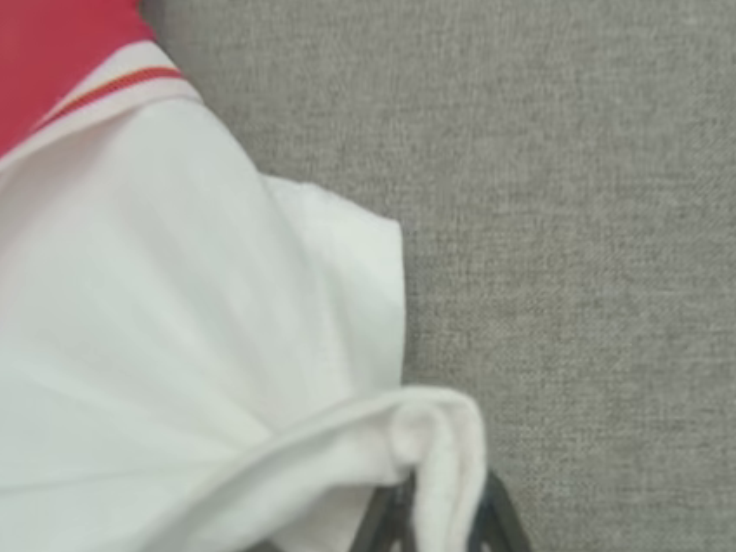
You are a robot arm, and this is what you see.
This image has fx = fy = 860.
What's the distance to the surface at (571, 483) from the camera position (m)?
around 0.143 meters
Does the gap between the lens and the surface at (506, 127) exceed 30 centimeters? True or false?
false
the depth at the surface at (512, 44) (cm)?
around 18.9 centimeters
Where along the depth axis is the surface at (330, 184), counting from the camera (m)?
around 0.180 meters
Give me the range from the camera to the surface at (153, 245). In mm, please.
around 149 millimeters
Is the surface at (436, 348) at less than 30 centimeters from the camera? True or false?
true
